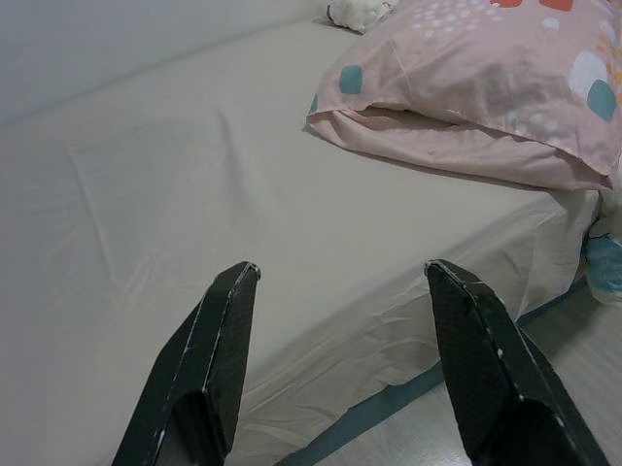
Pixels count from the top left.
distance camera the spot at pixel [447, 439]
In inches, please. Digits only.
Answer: 29.4
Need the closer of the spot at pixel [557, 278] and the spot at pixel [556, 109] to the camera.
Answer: spot at pixel [556, 109]
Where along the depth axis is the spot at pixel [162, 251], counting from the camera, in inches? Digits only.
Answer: 22.0
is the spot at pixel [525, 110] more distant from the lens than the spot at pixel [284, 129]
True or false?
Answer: False.
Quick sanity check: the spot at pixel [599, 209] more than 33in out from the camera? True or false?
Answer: False.
